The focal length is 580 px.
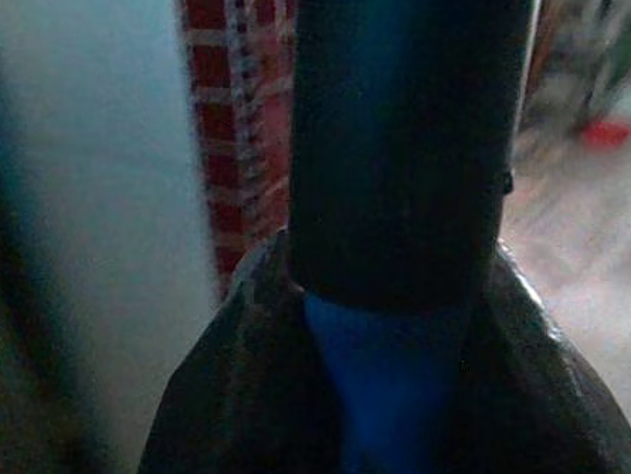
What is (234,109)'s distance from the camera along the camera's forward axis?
0.51 m

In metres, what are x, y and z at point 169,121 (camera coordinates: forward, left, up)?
(0.562, 0.142, 0.113)

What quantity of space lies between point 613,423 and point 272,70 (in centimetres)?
49.9

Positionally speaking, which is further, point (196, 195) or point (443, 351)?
point (196, 195)

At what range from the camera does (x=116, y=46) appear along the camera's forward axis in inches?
22.03

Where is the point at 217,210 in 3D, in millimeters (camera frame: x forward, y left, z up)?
(577, 98, 27)

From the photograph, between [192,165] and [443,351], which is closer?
[443,351]

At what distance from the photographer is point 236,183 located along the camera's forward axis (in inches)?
21.55

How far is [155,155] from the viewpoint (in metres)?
0.59

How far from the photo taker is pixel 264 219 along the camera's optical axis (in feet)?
1.86

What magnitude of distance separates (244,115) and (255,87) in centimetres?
2.7

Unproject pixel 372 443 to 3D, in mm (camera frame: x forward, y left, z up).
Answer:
(67, -7, -24)

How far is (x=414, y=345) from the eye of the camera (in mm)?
63

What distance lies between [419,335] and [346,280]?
0.01m

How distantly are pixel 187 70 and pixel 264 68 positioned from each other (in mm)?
73

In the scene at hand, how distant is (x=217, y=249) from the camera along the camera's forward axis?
1.969 ft

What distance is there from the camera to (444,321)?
6.3 cm

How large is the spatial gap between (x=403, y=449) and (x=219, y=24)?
472 mm

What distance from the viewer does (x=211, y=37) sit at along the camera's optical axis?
1.619 feet

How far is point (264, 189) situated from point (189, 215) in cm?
9.9
